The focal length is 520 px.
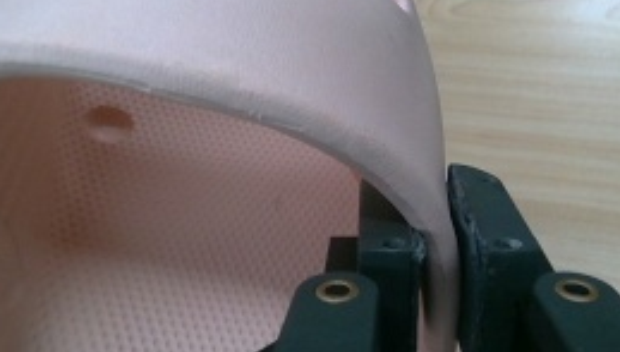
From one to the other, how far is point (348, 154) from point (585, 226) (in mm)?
199

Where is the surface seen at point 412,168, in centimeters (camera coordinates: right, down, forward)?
(1.7, -0.1, 8.2)

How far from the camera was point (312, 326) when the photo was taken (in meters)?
0.065

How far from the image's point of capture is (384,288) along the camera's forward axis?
77 millimetres

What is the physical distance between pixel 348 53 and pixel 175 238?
0.108 meters

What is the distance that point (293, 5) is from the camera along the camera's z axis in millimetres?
88

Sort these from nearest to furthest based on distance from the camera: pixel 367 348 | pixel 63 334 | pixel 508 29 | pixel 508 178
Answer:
pixel 367 348, pixel 63 334, pixel 508 178, pixel 508 29

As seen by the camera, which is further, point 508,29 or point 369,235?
point 508,29

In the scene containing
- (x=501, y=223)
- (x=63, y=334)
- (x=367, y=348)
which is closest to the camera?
(x=367, y=348)

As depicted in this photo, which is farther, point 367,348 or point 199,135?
point 199,135

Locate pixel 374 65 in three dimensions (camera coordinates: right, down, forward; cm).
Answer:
(1.1, -1.9, 9.0)

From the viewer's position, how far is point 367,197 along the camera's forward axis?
0.092 m

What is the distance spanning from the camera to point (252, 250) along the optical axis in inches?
6.79

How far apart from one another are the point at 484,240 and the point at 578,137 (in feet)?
0.696

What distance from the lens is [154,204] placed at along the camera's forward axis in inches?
6.95

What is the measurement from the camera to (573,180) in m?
0.244

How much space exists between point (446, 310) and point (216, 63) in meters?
0.055

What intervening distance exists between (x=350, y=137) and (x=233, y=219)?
0.341 ft

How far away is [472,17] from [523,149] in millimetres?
101

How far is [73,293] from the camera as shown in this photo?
157 millimetres

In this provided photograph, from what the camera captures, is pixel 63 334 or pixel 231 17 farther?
pixel 63 334

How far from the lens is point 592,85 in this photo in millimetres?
266

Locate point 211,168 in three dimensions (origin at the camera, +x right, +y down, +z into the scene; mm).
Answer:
(-31, -2, 177)
